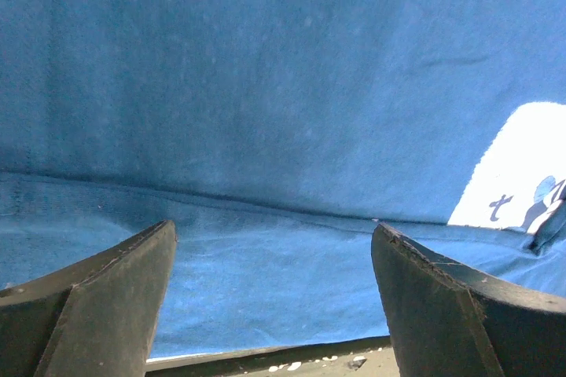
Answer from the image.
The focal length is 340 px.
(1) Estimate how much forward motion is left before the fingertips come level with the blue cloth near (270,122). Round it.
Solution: ~4 cm
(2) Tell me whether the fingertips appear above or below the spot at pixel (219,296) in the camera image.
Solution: Above
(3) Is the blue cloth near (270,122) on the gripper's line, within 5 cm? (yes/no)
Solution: Yes
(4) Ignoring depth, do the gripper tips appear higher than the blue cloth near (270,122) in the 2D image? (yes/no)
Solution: No
